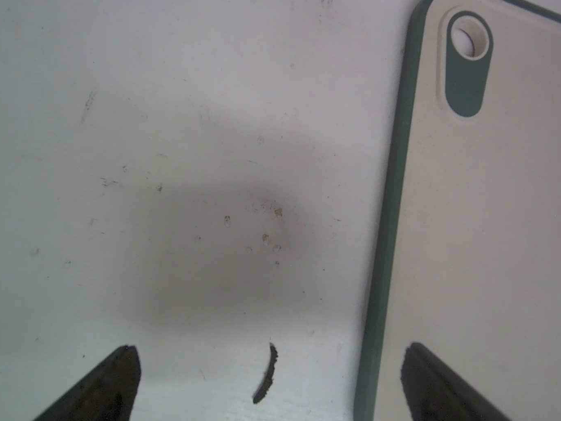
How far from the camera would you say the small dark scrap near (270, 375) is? Its depth is about 13.8 centimeters.
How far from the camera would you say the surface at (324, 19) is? Its depth is about 15.9 centimeters.
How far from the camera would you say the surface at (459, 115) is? Its depth is about 16.7 centimeters.
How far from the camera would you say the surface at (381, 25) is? Its depth is about 16.6 centimeters.
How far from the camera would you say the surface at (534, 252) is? Its depth is about 16.9 centimeters.
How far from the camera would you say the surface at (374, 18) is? Its depth is about 16.5 centimeters.
